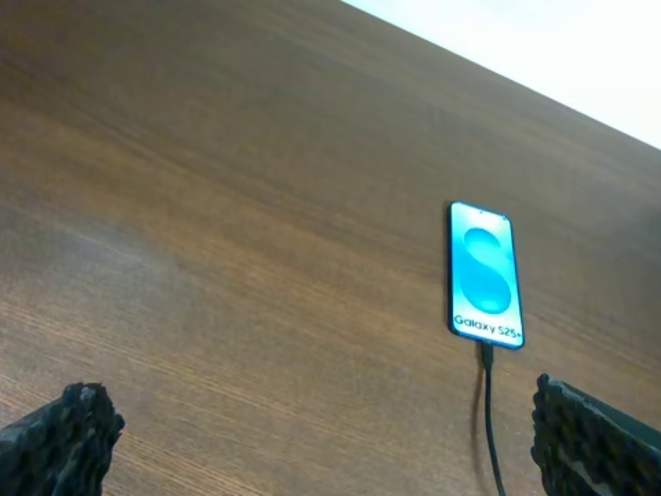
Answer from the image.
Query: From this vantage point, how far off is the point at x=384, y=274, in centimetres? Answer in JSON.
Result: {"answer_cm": 42.2}
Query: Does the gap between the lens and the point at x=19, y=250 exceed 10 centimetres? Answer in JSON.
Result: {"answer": true}
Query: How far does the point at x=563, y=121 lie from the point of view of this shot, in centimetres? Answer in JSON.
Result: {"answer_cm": 66.4}
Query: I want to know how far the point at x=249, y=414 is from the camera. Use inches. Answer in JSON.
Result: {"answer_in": 12.7}
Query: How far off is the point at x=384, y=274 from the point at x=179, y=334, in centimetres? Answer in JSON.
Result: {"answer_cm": 19.0}
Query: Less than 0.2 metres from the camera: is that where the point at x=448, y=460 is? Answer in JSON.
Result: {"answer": false}
